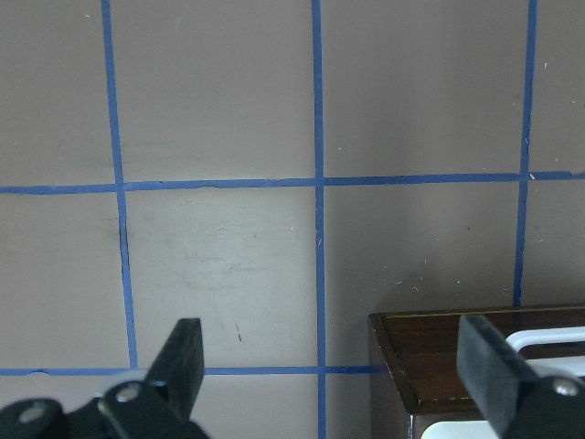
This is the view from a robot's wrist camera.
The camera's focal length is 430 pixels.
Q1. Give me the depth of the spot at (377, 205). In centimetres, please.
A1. 50.9 centimetres.

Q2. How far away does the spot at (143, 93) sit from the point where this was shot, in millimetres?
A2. 499 millimetres.

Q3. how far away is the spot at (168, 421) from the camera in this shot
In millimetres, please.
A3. 82 millimetres.

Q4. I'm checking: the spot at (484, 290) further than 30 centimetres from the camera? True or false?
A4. True.

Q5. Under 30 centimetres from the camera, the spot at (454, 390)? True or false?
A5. False.

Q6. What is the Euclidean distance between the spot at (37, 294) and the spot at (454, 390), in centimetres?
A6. 49.5 centimetres.

